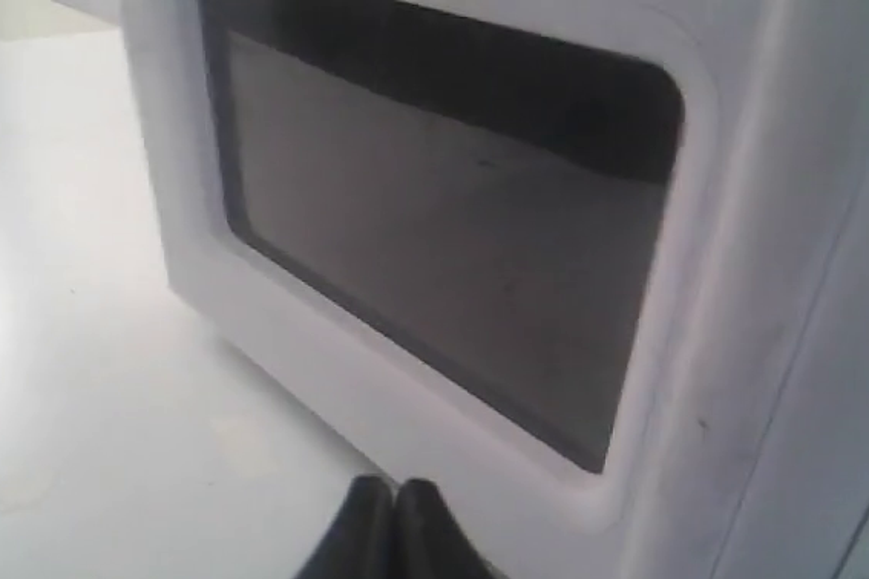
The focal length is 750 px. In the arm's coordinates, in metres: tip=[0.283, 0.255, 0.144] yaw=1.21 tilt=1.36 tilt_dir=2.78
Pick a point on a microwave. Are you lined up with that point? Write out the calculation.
Microwave: pixel (555, 248)
Spot straight below the gripper: below the image
Gap right in the image ≈ 0.047 m
Gap up in the image ≈ 0.108 m
Image right, in the arm's axes = (cos(yaw), sin(yaw)) = (cos(1.21), sin(1.21)) = (0.353, 0.936)
Image up, in the arm's axes = (-sin(yaw), cos(yaw)) = (-0.936, 0.353)
Move = gap right × image right + gap up × image up = 0.047 × (0.353, 0.936) + 0.108 × (-0.936, 0.353) = (-0.084, 0.082) m
Target = tip + move = (0.283, 0.255) + (-0.084, 0.082) = (0.199, 0.337) m
Distance to move = √((-0.084)² + 0.082²) = 0.117 m
Lined up (within 0.02 m)? 0.117 ≥ 0.02, so no
